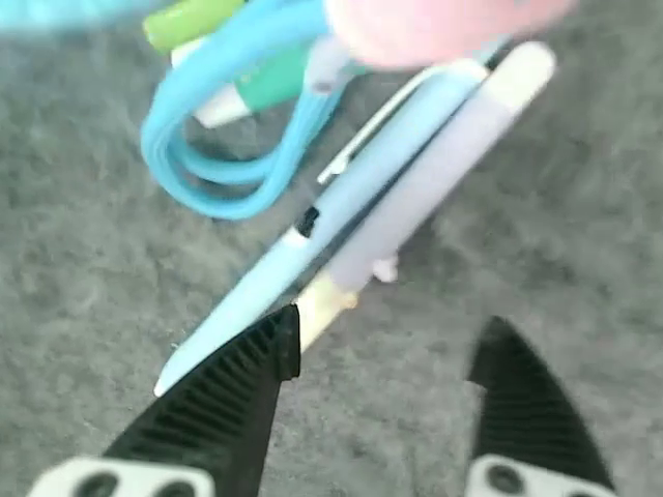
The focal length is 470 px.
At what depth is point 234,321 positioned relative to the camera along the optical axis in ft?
0.480

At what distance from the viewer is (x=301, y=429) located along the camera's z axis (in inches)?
6.66

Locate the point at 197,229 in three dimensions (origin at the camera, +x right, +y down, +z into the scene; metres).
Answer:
(-0.039, -0.004, 0.143)

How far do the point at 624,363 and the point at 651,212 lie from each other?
5.1 cm

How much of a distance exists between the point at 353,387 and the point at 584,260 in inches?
3.27

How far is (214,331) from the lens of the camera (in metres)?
0.148

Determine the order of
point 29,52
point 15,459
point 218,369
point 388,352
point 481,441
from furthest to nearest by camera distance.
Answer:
point 15,459
point 388,352
point 29,52
point 218,369
point 481,441

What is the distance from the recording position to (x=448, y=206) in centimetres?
13.6

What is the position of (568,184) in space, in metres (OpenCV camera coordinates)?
(0.068, -0.017, 0.133)

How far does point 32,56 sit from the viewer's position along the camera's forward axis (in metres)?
0.127

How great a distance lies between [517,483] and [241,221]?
0.098 metres

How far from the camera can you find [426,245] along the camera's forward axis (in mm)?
141

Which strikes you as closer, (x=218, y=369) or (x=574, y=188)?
(x=218, y=369)

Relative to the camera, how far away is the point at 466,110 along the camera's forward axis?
0.122 metres

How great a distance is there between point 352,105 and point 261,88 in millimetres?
25

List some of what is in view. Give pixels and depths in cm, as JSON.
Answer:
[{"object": "pens", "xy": [384, 220], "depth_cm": 13.3}]

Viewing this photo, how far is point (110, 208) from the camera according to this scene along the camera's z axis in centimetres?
14.2

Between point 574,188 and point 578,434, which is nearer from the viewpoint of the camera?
point 578,434
